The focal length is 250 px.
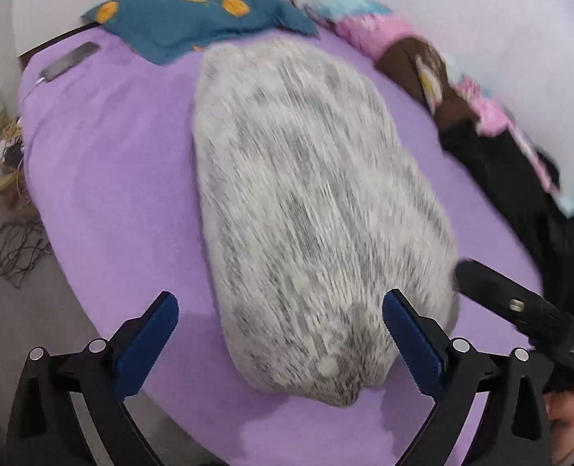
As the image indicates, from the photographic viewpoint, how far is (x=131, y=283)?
0.774 ft

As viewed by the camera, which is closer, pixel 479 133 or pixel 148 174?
pixel 148 174

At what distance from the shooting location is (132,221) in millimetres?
264

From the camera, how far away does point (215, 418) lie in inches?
7.77

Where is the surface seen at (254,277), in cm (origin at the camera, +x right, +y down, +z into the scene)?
(-2.2, 3.0, 17.1)

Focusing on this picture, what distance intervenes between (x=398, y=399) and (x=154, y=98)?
598mm

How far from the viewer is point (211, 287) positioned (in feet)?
0.845

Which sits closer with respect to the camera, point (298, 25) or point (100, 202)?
point (100, 202)

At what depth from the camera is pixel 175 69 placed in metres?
0.394

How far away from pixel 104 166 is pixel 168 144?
0.102 metres

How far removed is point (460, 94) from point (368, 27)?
1.404ft

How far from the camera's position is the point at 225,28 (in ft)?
1.586

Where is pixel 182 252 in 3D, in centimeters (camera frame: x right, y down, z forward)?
(-11.6, 2.2, 26.6)

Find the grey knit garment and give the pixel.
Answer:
[306,206]

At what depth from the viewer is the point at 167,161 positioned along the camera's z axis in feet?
1.016

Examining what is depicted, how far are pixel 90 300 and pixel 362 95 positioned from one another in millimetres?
398

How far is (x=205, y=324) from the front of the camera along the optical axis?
0.786 feet

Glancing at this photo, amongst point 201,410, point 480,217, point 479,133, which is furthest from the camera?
point 479,133
